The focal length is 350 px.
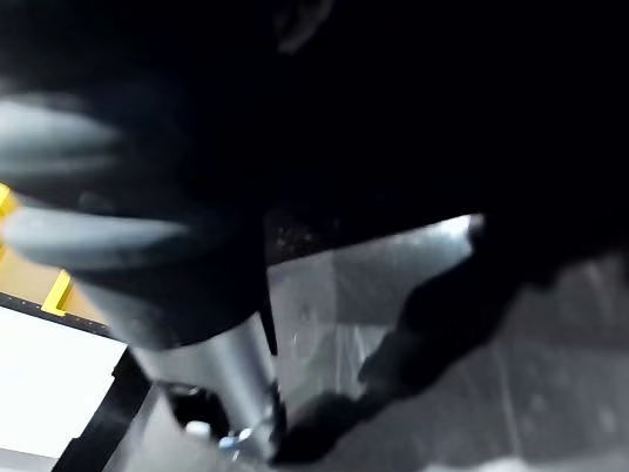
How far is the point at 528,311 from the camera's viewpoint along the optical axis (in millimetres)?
77

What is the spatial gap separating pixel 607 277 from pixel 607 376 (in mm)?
19

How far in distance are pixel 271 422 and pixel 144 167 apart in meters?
0.060

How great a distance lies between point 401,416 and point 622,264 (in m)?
0.059

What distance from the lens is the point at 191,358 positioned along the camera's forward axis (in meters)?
0.063

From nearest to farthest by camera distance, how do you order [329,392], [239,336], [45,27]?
[45,27], [239,336], [329,392]

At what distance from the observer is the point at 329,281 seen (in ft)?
0.407

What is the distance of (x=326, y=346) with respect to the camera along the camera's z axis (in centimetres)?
10.9

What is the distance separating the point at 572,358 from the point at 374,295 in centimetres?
5.3

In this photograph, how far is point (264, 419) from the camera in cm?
7.5

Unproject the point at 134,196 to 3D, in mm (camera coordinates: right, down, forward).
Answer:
(-26, -6, 51)

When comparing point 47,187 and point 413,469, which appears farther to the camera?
point 413,469

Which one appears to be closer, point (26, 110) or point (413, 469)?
point (26, 110)

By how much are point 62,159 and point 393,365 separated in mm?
85

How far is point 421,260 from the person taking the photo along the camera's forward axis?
0.106 metres

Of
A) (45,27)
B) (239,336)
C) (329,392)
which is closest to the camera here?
(45,27)

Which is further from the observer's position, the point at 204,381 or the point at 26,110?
the point at 204,381

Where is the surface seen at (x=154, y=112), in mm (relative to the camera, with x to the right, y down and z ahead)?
(-21, -16, 46)

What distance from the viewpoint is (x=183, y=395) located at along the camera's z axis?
0.069 meters

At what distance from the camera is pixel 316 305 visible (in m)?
0.121

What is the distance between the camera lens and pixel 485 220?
9.8cm

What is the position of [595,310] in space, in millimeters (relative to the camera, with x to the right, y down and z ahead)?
(54, 14, 67)

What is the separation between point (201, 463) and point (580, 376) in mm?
114
